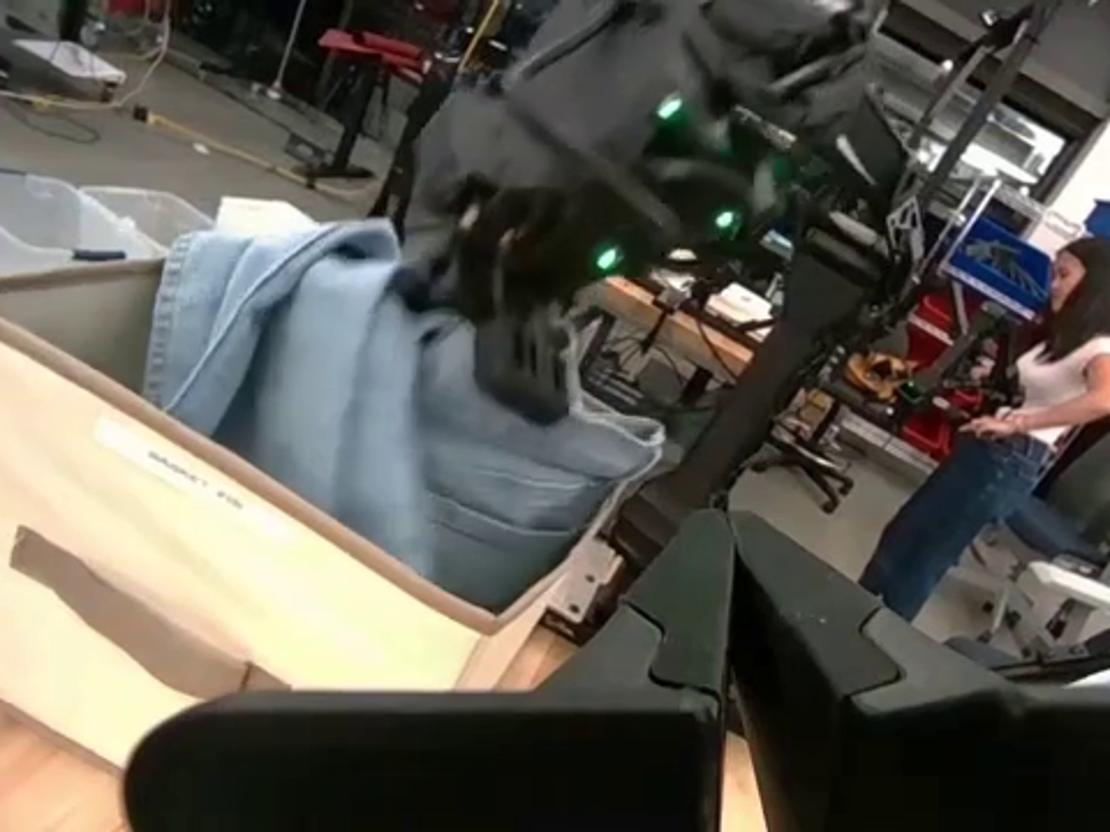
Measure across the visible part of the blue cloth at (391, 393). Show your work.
True span ~ 26.7 cm
Opposite edges: (175, 249), (587, 523)
Span in the image = sqrt((587 - 175)**2 + (523 - 249)**2) = 495 px
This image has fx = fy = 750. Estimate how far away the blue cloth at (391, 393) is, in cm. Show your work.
Depth = focal length * true span / span in the image = 750 * 26.7 / 495 = 40.5 cm
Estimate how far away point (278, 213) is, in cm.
256.5
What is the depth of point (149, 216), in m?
2.291
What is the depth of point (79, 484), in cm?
33.5
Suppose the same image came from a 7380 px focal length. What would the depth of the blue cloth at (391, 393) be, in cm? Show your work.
Depth = focal length * true span / span in the image = 7380 * 26.7 / 495 = 398.1 cm
